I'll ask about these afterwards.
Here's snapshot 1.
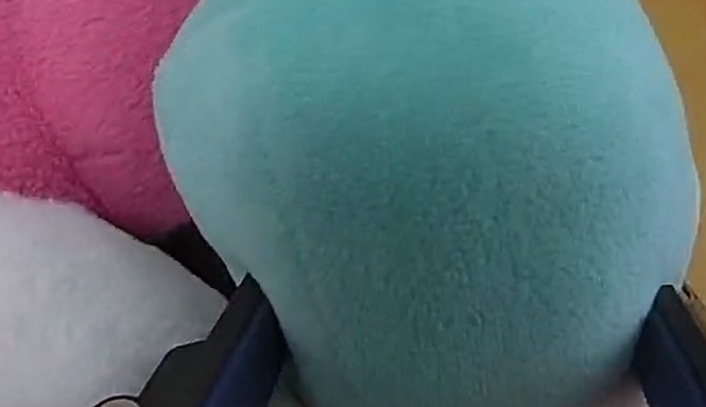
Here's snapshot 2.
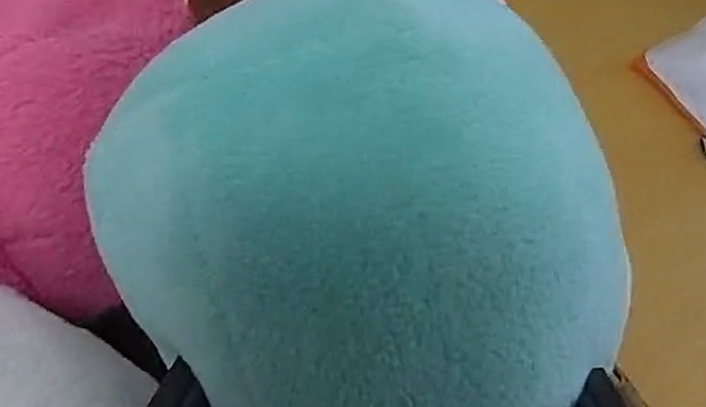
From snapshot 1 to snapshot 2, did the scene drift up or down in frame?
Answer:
down
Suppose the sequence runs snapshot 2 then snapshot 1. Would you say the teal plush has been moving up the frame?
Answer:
yes
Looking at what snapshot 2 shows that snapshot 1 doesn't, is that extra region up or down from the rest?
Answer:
up
